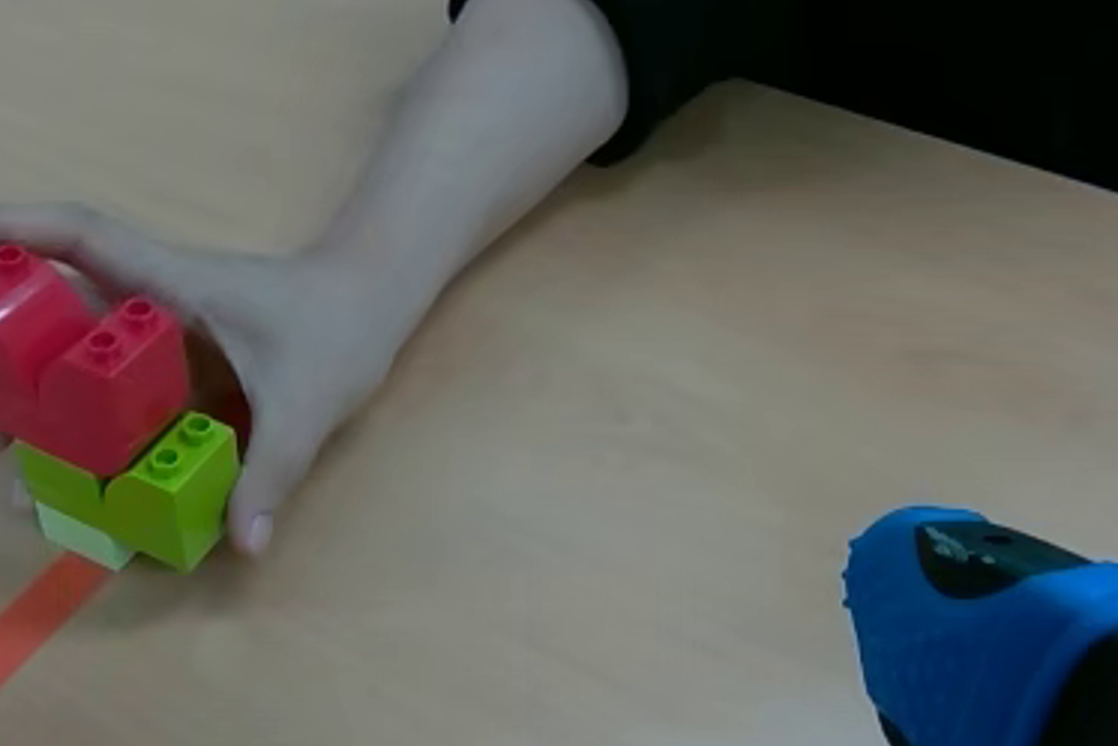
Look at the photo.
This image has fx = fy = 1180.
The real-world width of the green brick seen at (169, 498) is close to 50 mm.
